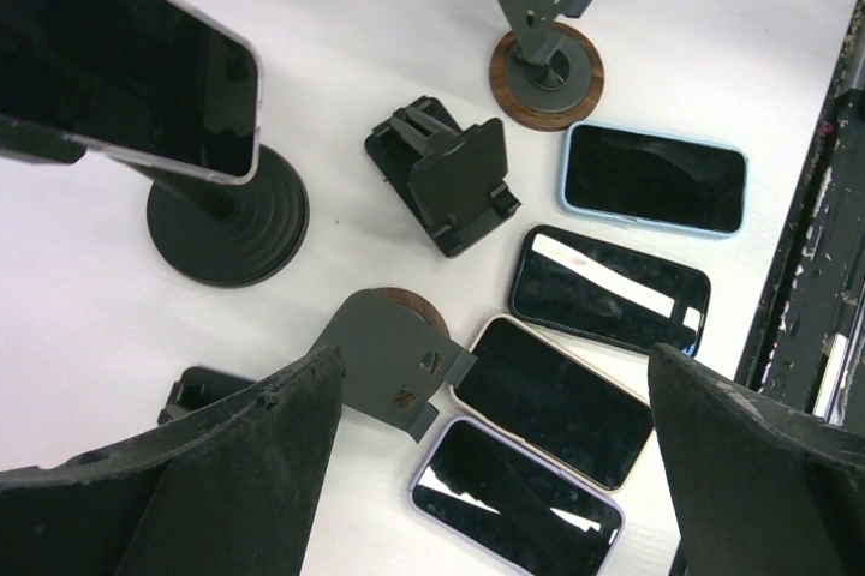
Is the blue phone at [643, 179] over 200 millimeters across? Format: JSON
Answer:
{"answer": false}
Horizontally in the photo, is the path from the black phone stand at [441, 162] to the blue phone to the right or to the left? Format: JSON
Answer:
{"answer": "right"}
